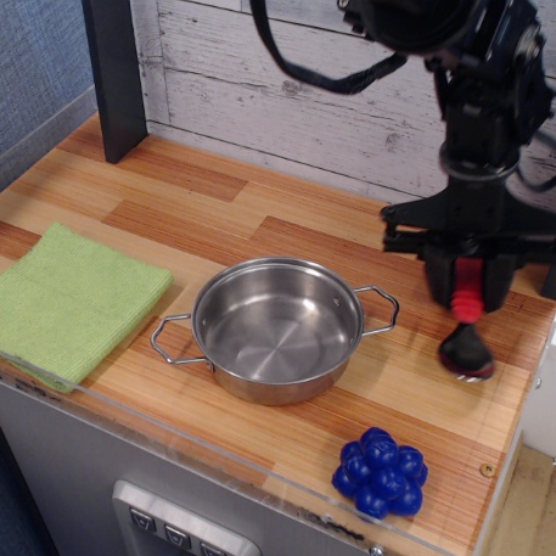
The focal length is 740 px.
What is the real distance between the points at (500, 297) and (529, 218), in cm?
5.3
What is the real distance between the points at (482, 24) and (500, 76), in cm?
2.9
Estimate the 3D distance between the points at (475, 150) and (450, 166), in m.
0.01
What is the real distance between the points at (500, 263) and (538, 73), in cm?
11.4
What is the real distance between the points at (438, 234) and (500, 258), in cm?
3.7
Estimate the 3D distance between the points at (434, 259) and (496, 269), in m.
0.04
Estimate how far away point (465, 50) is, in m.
0.30
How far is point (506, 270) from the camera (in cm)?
42.0
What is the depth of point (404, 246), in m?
0.44
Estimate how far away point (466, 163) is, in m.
0.38
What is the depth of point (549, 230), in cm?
40.1
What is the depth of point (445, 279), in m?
0.44
